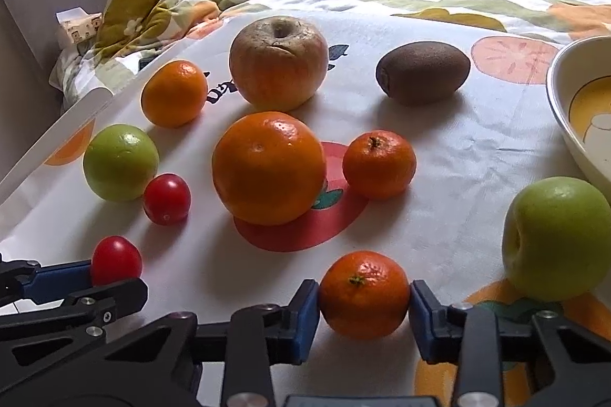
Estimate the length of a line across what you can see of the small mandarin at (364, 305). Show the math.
Physical size ≈ 3.2 cm
Edge pixels: (364, 250), (364, 340)
Apparent size = 340 − 250 = 90 px
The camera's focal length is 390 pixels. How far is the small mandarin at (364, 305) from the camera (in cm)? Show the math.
Depth = focal length × physical size ÷ apparent size = 390 × 3.2 ÷ 90 = 13.9 cm
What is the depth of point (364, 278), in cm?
13.2
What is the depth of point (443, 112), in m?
0.260
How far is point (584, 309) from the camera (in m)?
0.157
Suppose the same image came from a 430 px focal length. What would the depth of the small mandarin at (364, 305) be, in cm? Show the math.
Depth = focal length × physical size ÷ apparent size = 430 × 3.2 ÷ 90 = 15.3 cm
